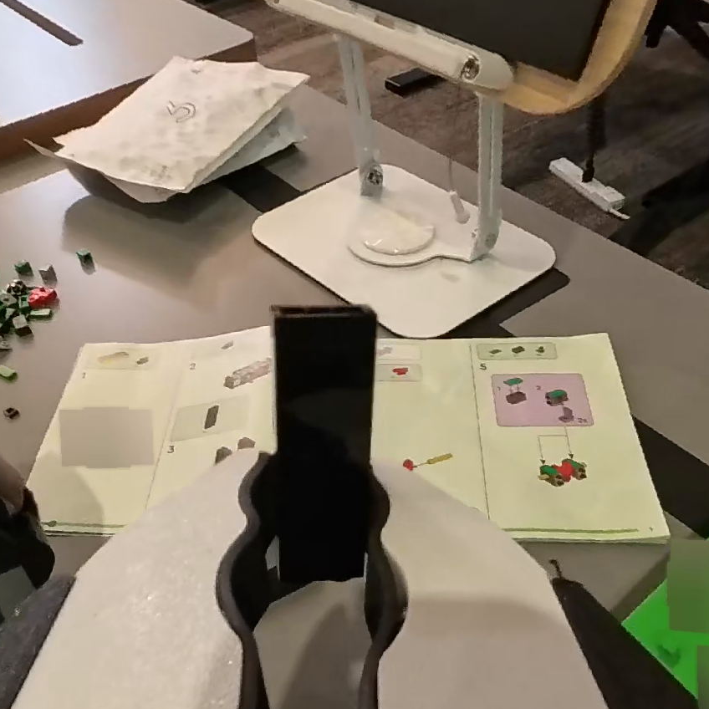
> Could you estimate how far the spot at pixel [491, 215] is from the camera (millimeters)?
552
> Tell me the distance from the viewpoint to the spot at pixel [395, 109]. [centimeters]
243.9
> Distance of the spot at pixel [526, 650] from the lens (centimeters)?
7.8
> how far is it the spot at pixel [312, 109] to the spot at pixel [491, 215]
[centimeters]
34.7
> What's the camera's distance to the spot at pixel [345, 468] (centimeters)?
11.6
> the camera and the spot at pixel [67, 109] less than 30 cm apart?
no
